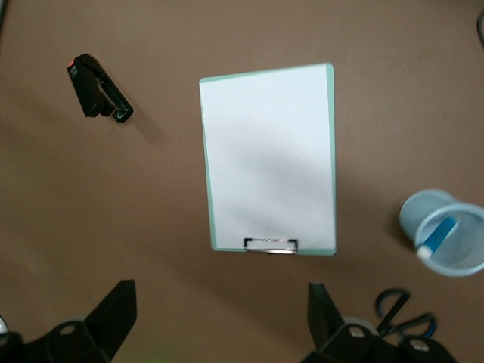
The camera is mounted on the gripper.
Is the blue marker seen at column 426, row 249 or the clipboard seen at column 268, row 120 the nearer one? blue marker
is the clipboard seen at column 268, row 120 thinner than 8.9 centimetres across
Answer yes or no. No.
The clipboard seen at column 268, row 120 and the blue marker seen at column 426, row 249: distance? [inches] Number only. 11.4
